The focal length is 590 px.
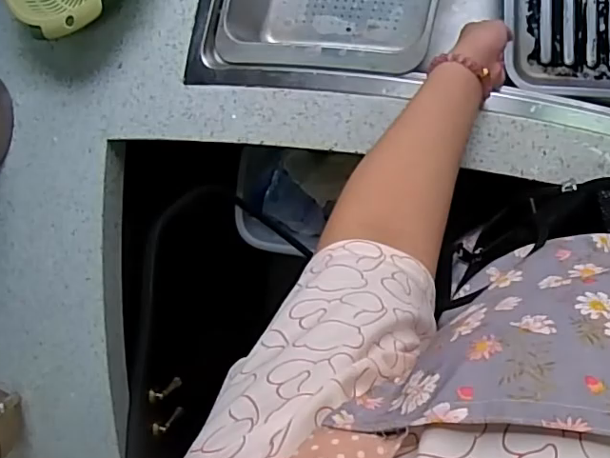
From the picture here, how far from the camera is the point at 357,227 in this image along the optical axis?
1.204 ft

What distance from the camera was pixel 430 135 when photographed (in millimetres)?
421

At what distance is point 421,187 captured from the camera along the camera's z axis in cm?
39.2

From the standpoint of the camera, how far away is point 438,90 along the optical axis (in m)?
0.462

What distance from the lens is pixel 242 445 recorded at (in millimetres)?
209

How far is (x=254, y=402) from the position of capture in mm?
234

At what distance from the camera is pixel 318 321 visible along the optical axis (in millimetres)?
287

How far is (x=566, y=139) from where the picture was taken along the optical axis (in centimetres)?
52.6

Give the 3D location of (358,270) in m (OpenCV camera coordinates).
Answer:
(0.030, 0.023, 0.324)

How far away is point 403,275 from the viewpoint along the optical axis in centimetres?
33.1

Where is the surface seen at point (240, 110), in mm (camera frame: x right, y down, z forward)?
(-74, -124, 611)
